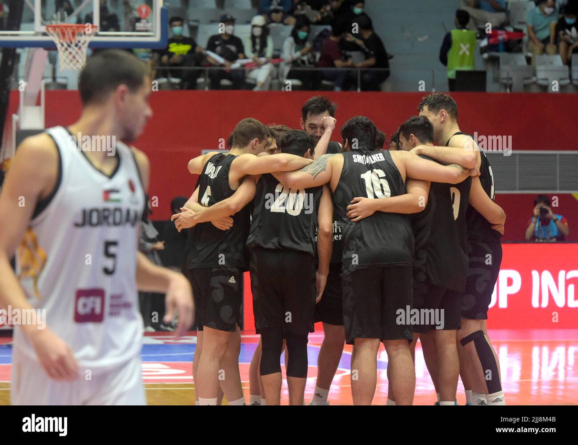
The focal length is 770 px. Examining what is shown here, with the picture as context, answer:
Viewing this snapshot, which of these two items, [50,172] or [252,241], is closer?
[50,172]

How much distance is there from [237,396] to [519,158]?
40.7 feet

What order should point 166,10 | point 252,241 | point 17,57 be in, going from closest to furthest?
point 252,241, point 166,10, point 17,57

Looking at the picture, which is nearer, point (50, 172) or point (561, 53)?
point (50, 172)

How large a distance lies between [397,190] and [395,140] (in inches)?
57.1

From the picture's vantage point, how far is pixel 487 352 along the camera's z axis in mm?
5840

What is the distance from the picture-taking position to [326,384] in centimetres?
613

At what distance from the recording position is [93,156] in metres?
2.71

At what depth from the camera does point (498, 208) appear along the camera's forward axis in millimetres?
5934

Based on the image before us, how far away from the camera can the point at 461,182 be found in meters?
5.77

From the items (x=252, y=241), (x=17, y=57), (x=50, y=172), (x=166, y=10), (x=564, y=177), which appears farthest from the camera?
(x=564, y=177)

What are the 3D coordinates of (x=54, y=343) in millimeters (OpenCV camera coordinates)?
(-749, 386, 2459)

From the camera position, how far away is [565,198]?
16578 mm

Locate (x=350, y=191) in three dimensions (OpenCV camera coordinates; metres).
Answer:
(0.44, -0.22, 5.56)

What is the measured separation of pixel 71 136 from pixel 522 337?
939 cm

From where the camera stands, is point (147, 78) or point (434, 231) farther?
point (434, 231)

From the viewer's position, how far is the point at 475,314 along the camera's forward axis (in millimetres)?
5949

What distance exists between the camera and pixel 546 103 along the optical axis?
1616 cm

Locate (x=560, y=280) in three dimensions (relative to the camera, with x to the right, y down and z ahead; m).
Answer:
(4.06, 0.86, 11.52)

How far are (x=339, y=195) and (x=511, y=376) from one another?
3.71 m

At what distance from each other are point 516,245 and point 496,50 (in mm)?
6794

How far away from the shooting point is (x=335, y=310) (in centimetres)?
598
